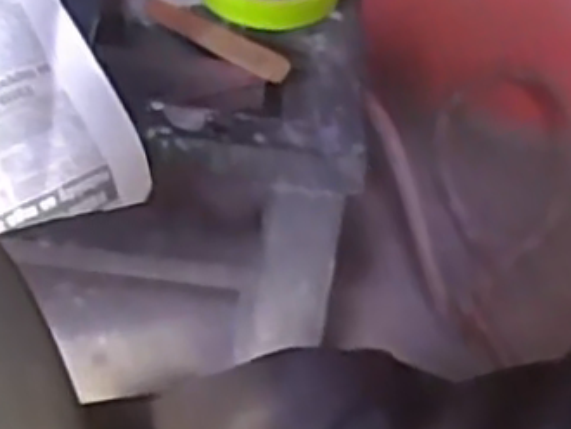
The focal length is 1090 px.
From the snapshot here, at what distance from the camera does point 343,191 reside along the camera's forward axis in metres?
0.597

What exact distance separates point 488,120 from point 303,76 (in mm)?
462

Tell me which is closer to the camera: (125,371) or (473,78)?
(125,371)

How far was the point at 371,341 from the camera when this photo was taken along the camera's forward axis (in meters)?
0.964

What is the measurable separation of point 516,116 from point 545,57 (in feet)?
0.206

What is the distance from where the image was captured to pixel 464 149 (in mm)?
1073

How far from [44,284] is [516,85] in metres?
0.482

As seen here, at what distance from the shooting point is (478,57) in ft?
3.379

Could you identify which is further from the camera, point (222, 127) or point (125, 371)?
point (125, 371)

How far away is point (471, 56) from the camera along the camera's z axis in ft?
3.372

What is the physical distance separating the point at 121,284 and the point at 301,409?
1.698 ft

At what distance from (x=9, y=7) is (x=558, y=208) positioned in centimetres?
59.6

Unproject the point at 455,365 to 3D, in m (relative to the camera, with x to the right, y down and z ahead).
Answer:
(0.148, 0.132, 0.976)

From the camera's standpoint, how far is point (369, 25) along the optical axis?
992mm

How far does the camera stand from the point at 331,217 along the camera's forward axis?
60.5 centimetres

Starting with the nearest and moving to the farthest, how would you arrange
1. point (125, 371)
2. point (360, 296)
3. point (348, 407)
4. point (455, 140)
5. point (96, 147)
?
point (348, 407)
point (96, 147)
point (125, 371)
point (360, 296)
point (455, 140)

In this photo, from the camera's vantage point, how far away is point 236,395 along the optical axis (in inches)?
16.77

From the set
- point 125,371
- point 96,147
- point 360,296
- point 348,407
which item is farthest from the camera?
point 360,296

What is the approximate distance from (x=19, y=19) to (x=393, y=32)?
1.650 ft

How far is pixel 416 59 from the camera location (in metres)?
1.020

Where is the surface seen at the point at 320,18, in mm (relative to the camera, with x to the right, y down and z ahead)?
(21, -119, 662)

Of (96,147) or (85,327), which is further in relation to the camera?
(85,327)

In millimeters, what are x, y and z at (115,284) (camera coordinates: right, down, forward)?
(-144, 59, 922)
